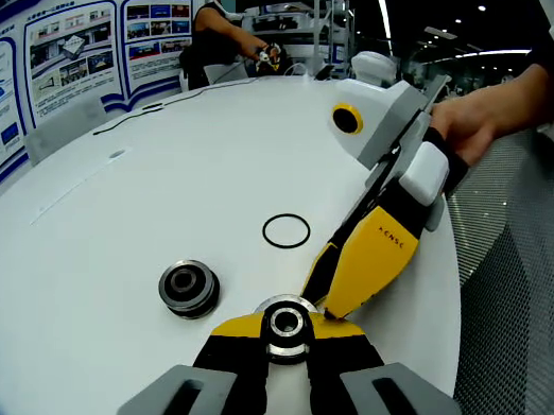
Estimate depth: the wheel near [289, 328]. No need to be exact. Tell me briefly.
The wheel near [289, 328] sits 12 cm from the camera.
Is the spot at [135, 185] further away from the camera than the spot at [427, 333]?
yep
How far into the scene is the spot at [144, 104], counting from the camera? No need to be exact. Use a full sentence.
Relative to the camera, the spot at [144, 104] sits at a depth of 188 cm.
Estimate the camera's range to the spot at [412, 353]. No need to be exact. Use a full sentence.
The distance from the camera to the spot at [412, 353] is 11 cm.
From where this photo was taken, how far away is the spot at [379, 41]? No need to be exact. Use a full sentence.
The spot at [379, 41] has a depth from the camera of 422 cm.
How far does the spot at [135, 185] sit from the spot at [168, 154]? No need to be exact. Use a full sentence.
The spot at [168, 154] and the spot at [135, 185] sit about 10 cm from each other.
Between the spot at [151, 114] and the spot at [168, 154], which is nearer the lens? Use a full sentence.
In the depth comparison of the spot at [168, 154] and the spot at [151, 114], the closer one is the spot at [168, 154].
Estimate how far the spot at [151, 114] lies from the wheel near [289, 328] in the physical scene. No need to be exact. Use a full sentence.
The distance separating the wheel near [289, 328] and the spot at [151, 114] is roughly 86 cm.
